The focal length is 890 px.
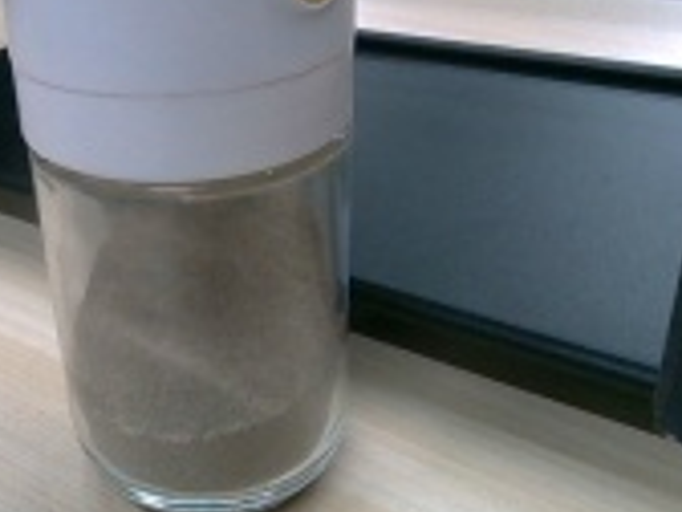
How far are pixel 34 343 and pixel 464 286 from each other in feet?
0.377

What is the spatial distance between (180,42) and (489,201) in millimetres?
174

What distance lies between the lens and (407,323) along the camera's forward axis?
226mm

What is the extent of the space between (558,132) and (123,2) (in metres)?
0.230

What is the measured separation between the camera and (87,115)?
131mm

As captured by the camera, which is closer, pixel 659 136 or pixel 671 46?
pixel 659 136

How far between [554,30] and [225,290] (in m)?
0.358

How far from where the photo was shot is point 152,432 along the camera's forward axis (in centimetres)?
16.7

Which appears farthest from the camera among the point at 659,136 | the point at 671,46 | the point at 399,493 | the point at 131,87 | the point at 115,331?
the point at 671,46

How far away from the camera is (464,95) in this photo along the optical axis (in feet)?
1.158

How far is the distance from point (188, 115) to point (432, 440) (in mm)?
106

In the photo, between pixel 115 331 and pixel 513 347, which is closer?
pixel 115 331

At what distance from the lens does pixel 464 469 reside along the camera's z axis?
20.0 centimetres

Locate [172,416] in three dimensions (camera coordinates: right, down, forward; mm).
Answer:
(-31, 30, 164)

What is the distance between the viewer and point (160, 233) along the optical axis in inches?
5.61

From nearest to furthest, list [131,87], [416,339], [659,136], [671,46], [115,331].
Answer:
[131,87] → [115,331] → [416,339] → [659,136] → [671,46]

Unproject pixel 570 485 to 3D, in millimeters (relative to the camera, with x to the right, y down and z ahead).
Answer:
(44, 46, 197)

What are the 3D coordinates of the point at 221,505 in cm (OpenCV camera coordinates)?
(-2.4, 4.9, 17.7)

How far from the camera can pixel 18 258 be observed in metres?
0.266

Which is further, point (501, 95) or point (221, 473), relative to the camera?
point (501, 95)

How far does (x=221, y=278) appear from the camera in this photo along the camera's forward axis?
0.490ft

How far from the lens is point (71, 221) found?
14.6 centimetres

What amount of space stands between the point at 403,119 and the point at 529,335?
138 millimetres
